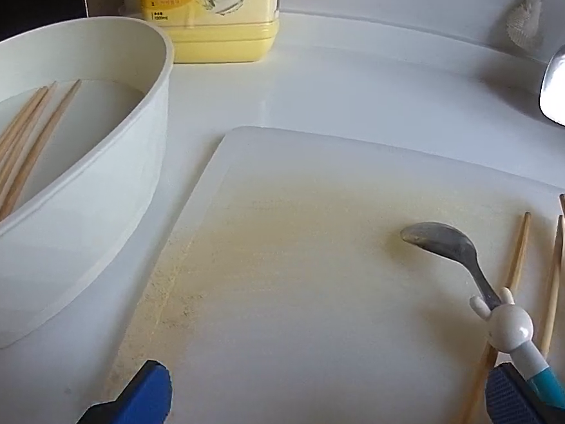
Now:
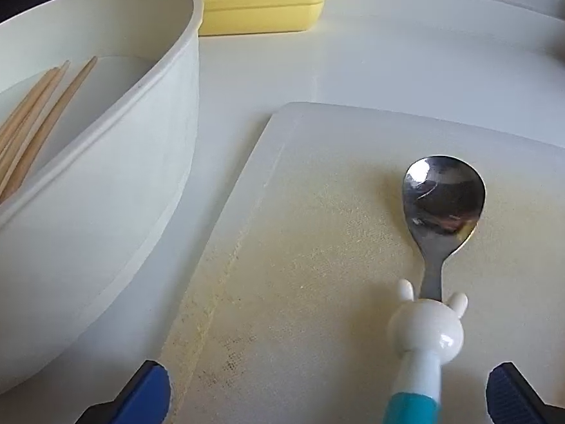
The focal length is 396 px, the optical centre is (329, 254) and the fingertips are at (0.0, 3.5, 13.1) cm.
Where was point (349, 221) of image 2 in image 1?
[288, 225]
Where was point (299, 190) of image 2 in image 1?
[248, 198]
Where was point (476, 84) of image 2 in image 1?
[404, 110]
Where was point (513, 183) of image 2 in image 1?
[430, 195]
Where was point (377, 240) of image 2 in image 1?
[312, 241]
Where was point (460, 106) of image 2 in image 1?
[389, 130]
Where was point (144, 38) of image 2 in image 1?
[123, 67]
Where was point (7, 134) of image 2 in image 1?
[7, 142]
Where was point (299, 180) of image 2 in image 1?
[247, 190]
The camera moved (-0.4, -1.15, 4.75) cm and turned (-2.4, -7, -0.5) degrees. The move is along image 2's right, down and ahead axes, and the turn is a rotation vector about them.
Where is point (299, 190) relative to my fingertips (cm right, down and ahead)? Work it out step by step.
Same point in image 1: (248, 198)
Lens distortion: small
Corrected for the turn = (248, 198) rotated by (2.4, 7, 0.5) degrees = (298, 182)
Parallax in y = 182 - 190 = -8 px, too small to triangulate
Depth ≈ 16.4 cm
Right of the camera = (x - centre x) * depth / focal length = (299 - 329) * 16.4 / 396 = -1.2 cm
Down from the camera = (y - centre y) * depth / focal length = (190 - 254) * 16.4 / 396 = -2.7 cm
Offset = (right, down, depth) - fingertips = (-1.2, -2.7, 16.4) - (0.0, 3.5, 13.1) = (-1.2, -6.2, 3.3) cm
Would the fingertips close on that exact spot? no
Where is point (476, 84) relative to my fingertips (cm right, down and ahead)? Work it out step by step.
Same point in image 1: (404, 110)
Lens distortion: too large to triangulate
Depth ≈ 25.2 cm
Right of the camera ≈ 10.6 cm
Down from the camera ≈ -12.2 cm
Offset = (right, down, depth) - fingertips = (10.6, -12.2, 25.2) - (0.0, 3.5, 13.1) = (10.6, -15.7, 12.1) cm
Would the fingertips close on that exact spot? no
